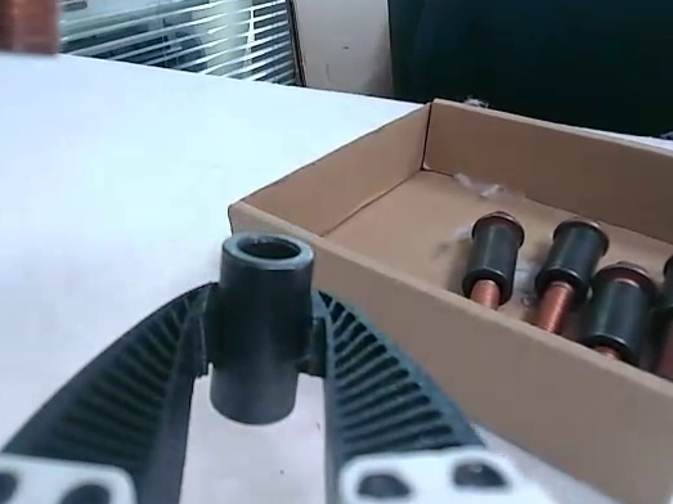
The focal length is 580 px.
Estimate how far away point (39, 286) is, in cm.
24.6
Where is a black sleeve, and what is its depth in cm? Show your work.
Pixel: (260, 337)
Endpoints: (265, 234), (265, 424)
Apparent size = 424 − 234 = 190 px
Real size ≈ 4.2 cm
Distance = focal length × real size / apparent size = 580 × 4.2 / 190 = 12.8 cm
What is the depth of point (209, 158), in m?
0.350
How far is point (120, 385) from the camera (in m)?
0.096
